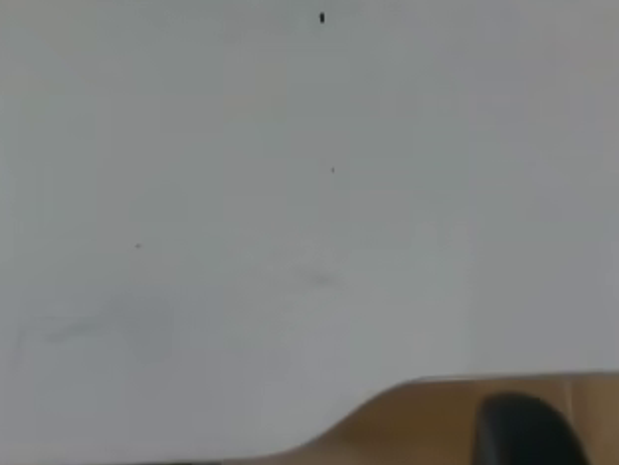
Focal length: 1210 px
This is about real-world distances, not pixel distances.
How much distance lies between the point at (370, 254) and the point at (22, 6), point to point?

around 6.0 inches

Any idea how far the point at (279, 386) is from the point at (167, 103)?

around 4.3 inches

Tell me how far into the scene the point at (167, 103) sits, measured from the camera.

around 16.9 inches

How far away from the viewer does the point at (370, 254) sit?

around 16.9 inches

